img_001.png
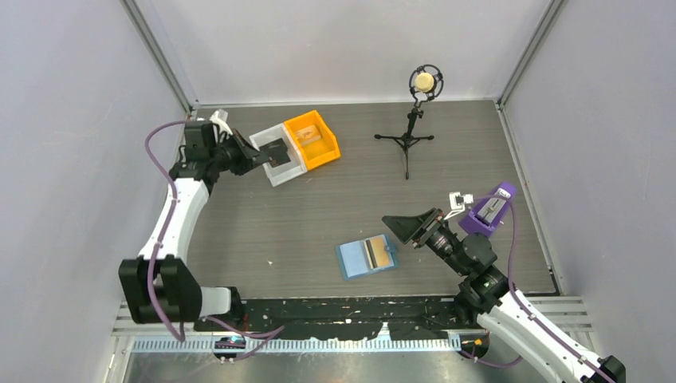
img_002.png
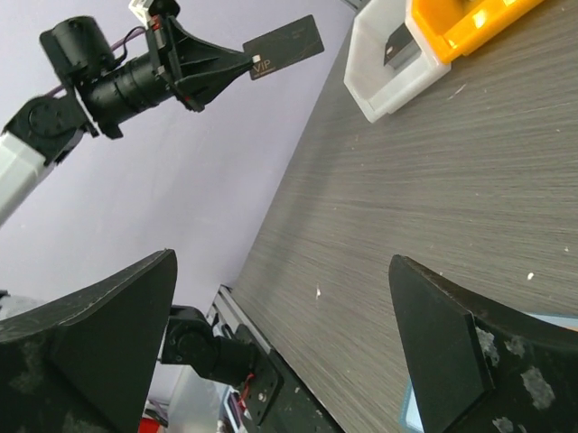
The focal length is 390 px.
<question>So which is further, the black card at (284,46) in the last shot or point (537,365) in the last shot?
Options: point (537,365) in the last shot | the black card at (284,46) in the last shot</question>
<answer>the black card at (284,46) in the last shot</answer>
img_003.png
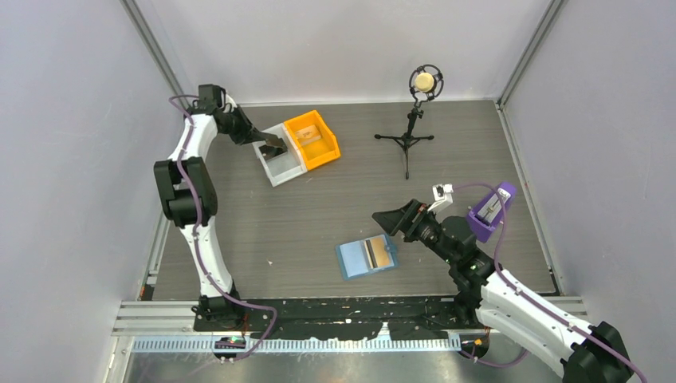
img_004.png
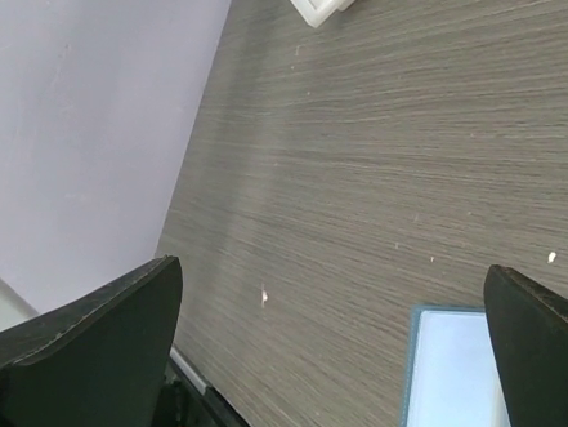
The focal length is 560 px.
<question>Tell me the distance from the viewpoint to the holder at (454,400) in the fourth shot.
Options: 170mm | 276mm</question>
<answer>276mm</answer>
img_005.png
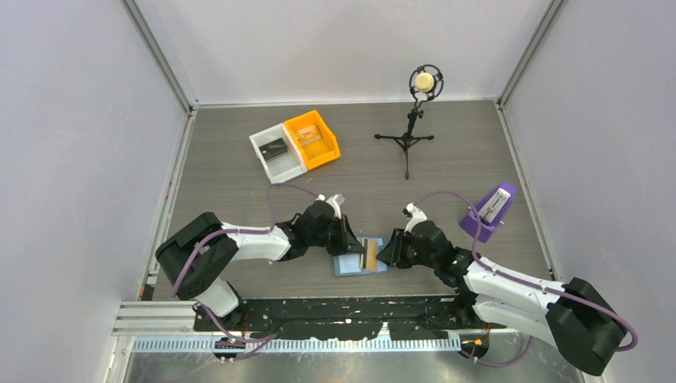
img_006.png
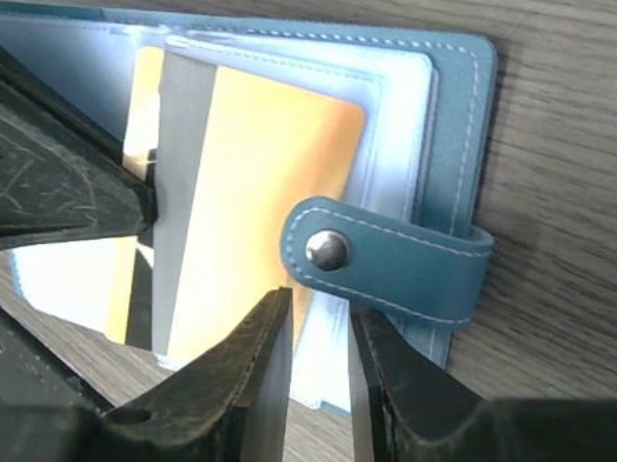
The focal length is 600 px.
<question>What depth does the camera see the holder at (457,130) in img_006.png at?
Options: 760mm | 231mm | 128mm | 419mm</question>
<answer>128mm</answer>
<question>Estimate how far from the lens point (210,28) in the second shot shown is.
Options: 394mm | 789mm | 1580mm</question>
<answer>789mm</answer>
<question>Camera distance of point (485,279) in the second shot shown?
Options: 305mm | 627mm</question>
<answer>305mm</answer>
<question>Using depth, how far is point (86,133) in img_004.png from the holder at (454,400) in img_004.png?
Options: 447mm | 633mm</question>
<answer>633mm</answer>
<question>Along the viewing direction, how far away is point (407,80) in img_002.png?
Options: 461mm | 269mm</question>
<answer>461mm</answer>
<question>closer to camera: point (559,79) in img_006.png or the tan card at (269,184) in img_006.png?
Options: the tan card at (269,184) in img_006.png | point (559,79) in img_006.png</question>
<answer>point (559,79) in img_006.png</answer>
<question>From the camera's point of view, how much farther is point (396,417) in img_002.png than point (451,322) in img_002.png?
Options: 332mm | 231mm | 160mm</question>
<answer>231mm</answer>
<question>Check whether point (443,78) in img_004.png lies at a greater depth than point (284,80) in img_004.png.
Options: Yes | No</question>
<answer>No</answer>
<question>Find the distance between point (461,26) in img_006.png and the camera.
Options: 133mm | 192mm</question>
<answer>133mm</answer>
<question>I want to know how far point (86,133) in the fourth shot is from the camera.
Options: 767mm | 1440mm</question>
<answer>767mm</answer>
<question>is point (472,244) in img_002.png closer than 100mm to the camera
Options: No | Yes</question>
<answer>No</answer>
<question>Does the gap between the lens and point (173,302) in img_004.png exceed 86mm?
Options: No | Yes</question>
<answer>Yes</answer>
